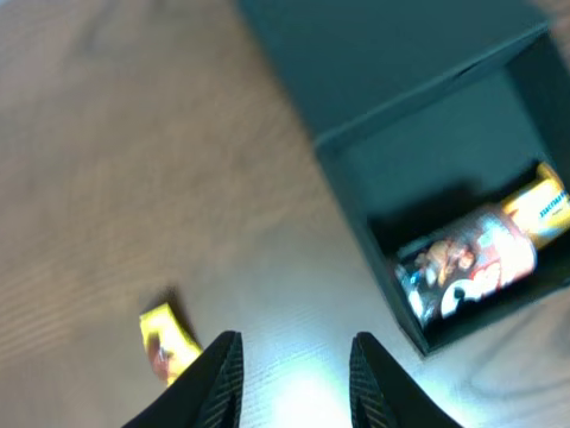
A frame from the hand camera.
Q1. Is it the case that the surface at (352, 61) lies farther from the camera than the surface at (246, 32)?
A1. Nope

Q2. How far away does the surface at (255, 56) sit from the point where this was shot? Use mm.
A2. Around 381 millimetres

Q3. Depth to the surface at (455, 175), please. Use mm.
A3. Around 360 millimetres

